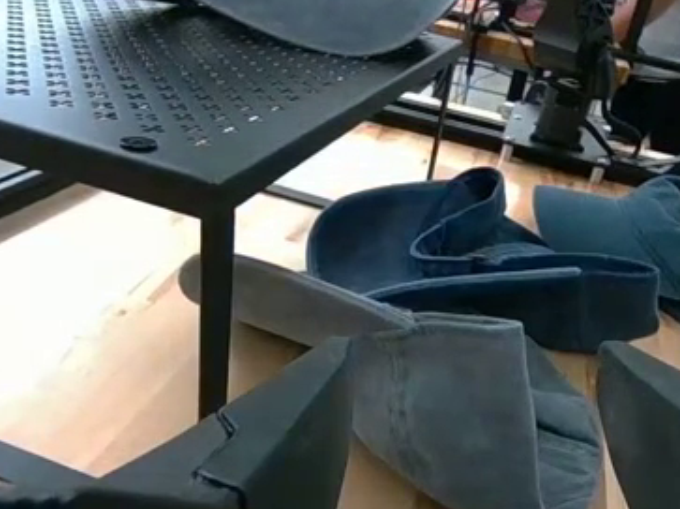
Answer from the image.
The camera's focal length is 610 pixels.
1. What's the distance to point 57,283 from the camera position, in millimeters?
412
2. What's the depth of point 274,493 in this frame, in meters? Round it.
0.07
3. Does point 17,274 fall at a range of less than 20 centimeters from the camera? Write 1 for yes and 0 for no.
0
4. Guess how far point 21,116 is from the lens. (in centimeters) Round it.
20
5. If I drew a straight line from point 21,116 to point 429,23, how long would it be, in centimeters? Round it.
23
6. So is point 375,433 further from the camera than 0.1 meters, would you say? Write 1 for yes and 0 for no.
1
